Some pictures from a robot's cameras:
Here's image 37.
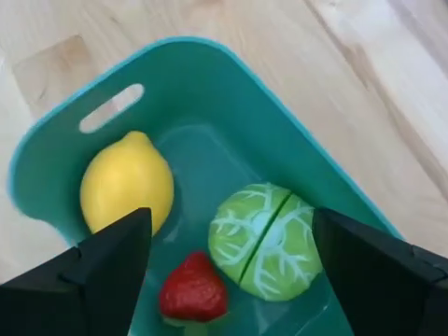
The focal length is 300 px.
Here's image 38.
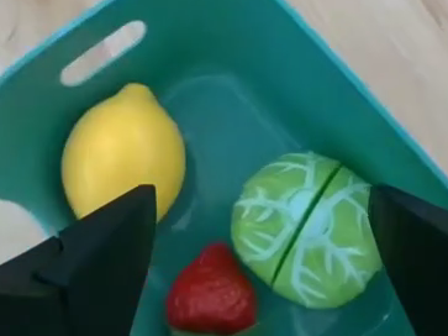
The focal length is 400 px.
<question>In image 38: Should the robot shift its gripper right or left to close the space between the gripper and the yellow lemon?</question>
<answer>Left.</answer>
